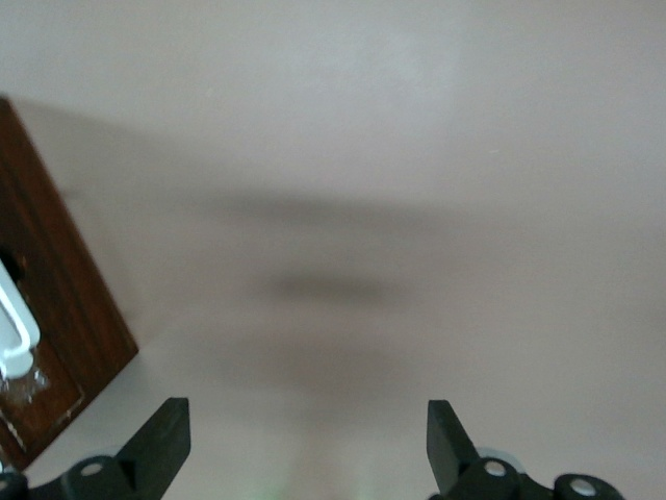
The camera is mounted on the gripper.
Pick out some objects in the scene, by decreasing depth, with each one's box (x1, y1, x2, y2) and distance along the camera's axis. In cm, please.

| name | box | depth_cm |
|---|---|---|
| dark brown wooden board | [0, 98, 137, 470] | 49.8 |
| white plastic object | [0, 262, 41, 379] | 40.3 |

